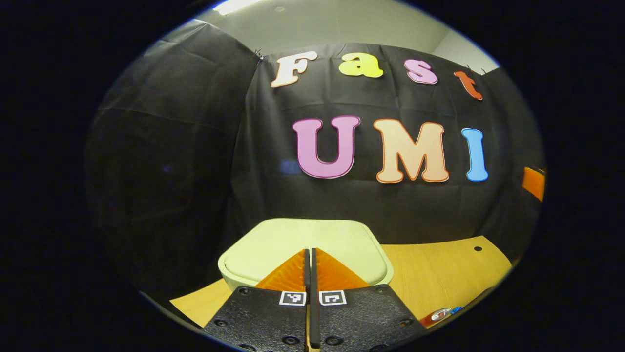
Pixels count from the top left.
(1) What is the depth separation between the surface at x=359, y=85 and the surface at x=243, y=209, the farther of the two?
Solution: 8.4 inches.
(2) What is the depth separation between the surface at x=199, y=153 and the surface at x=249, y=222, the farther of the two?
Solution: 12.1 inches.
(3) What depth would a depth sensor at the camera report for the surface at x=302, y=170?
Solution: 28.3 inches.
